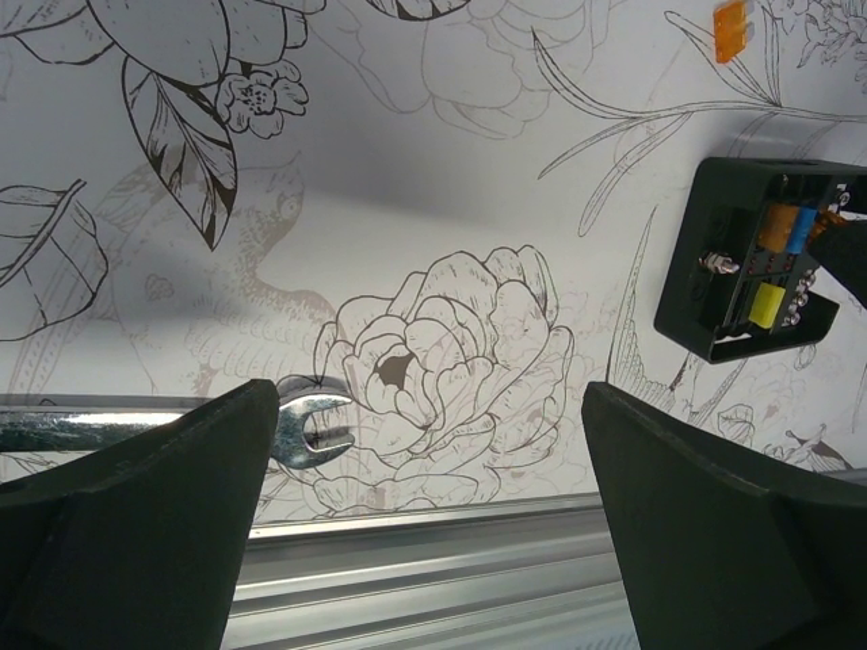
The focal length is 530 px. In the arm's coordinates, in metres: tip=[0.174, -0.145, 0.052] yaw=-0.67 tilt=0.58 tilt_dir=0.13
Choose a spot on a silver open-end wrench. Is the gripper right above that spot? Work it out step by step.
Silver open-end wrench: pixel (68, 423)
Spot straight below the gripper: (359, 320)
Gap right in the image ~ -0.094 m
Gap up in the image ~ -0.013 m
Image right, in the arm's axes = (cos(yaw), sin(yaw)) = (cos(-0.67), sin(-0.67)) = (0.784, -0.621)
Image up, in the arm's axes = (-sin(yaw), cos(yaw)) = (0.621, 0.784)
Move = gap right * image right + gap up * image up = -0.094 * (0.784, -0.621) + (-0.013) * (0.621, 0.784) = (-0.082, 0.048) m
New position = tip + move = (0.174, -0.145) + (-0.082, 0.048) = (0.092, -0.097) m
Length of the move = sqrt((-0.082)**2 + 0.048**2) = 0.095 m
Lined up (within 0.02 m)? 0.095 >= 0.02, so no
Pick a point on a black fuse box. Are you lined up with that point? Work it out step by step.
Black fuse box: pixel (736, 301)
Spot straight below the gripper: (359, 320)
Gap right in the image ~ 0.164 m
Gap up in the image ~ -0.013 m, ignoring height (the point only appears above the landing spot because of the viewpoint)
Image right, in the arm's axes = (cos(yaw), sin(yaw)) = (cos(-0.67), sin(-0.67)) = (0.784, -0.621)
Image up, in the arm's axes = (-sin(yaw), cos(yaw)) = (0.621, 0.784)
Move = gap right * image right + gap up * image up = 0.164 * (0.784, -0.621) + (-0.013) * (0.621, 0.784) = (0.121, -0.112) m
New position = tip + move = (0.174, -0.145) + (0.121, -0.112) = (0.295, -0.257) m
Length of the move = sqrt(0.121**2 + (-0.112)**2) = 0.165 m
Lined up (within 0.02 m)? 0.165 >= 0.02, so no
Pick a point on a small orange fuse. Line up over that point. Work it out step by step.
Small orange fuse: pixel (729, 19)
Spot straight below the gripper: (359, 320)
Gap right in the image ~ 0.151 m
Gap up in the image ~ 0.096 m
Image right, in the arm's axes = (cos(yaw), sin(yaw)) = (cos(-0.67), sin(-0.67)) = (0.784, -0.621)
Image up, in the arm's axes = (-sin(yaw), cos(yaw)) = (0.621, 0.784)
Move = gap right * image right + gap up * image up = 0.151 * (0.784, -0.621) + 0.096 * (0.621, 0.784) = (0.178, -0.019) m
New position = tip + move = (0.174, -0.145) + (0.178, -0.019) = (0.352, -0.164) m
Length of the move = sqrt(0.178**2 + (-0.019)**2) = 0.179 m
Lined up before moving (within 0.02 m)? 0.179 >= 0.02, so no
